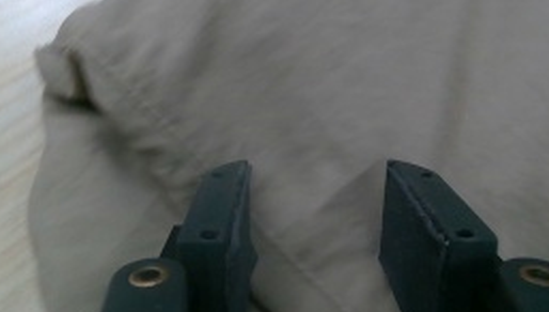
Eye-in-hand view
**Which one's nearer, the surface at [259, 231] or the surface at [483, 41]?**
The surface at [259, 231], by the look of it.

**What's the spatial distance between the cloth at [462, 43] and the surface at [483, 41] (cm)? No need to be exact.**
I get 1 cm.

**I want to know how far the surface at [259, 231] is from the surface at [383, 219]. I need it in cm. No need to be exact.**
I'd say 3 cm.

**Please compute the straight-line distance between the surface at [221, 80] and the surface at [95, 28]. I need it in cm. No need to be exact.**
Somewhere around 4 cm.

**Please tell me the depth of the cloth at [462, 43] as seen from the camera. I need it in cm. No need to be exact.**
Approximately 16 cm.

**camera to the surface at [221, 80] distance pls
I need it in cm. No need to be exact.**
Roughly 13 cm.

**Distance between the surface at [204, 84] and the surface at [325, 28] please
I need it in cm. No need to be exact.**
Somewhere around 5 cm.

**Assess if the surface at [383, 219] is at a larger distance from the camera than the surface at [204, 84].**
Nope.

